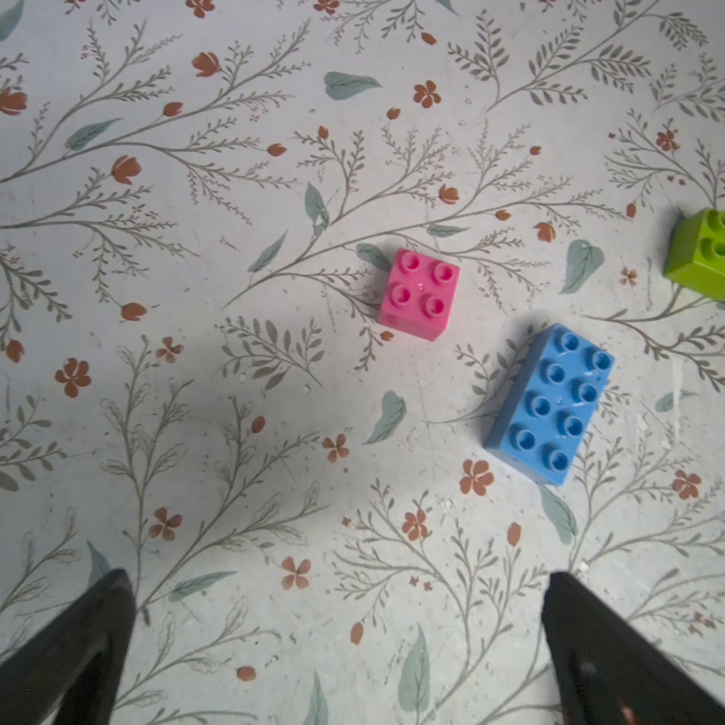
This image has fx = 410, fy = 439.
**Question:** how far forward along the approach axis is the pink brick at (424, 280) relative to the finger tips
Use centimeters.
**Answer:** Roughly 12.6 centimeters ahead of the tips.

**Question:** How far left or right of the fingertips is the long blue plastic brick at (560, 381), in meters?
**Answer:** Probably 0.096 meters to the right.

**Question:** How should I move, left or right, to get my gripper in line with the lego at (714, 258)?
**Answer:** Right for the lego at (714, 258).

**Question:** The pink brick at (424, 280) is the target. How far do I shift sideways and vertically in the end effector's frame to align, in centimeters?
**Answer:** Move 3.7 centimeters to the right and 3.4 centimeters up.

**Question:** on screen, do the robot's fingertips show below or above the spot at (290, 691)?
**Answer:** In the photo, the robot's fingertips are above the spot at (290, 691).

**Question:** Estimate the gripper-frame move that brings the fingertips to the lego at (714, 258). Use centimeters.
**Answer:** Using the gripper's own axes, the move from the fingertips to the lego at (714, 258) is 18.0 centimeters to the right, 4.2 centimeters up and 13.6 centimeters forward.

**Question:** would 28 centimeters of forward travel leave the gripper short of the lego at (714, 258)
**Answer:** No.

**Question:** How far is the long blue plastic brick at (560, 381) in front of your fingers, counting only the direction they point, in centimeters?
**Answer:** The long blue plastic brick at (560, 381): 9.6 centimeters.

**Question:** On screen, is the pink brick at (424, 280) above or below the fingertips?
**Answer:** The pink brick at (424, 280) appears above the fingertips in the photo.

